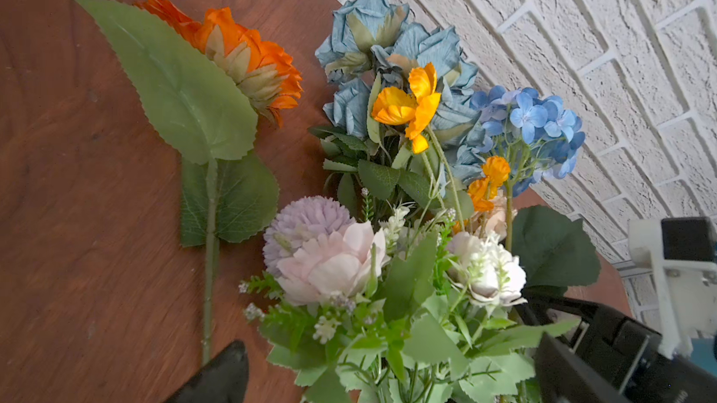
1. Say the white bloom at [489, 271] is blown rightward. Does it drift toward the edge or the middle of the image?
A. the edge B. the middle
A.
2. Which way should a virtual pan shift the view, left or right, so that the white bloom drifts toward the edge?
A. right B. left
B.
